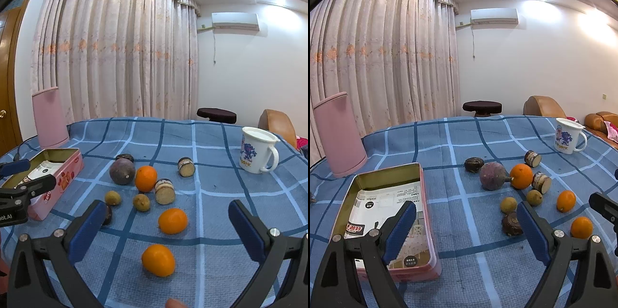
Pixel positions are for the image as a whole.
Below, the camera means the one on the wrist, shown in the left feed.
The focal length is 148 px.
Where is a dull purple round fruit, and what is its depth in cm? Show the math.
Position in the image: (122, 171)
Edges: (113, 181), (132, 162)
Size in pixels = √((132 - 113)² + (181 - 162)²) = 27 px
True size ≈ 5.1 cm
Depth = focal length · true size / size in pixels = 148 · 5.1 / 27 = 28.0 cm
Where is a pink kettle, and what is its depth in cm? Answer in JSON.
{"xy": [49, 117], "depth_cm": 39.4}
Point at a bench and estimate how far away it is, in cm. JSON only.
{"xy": [216, 114], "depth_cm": 196.2}
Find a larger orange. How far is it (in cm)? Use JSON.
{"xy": [146, 178], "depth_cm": 25.0}
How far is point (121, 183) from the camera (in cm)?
27.3
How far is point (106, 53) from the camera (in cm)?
104.0
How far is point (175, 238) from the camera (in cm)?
18.1
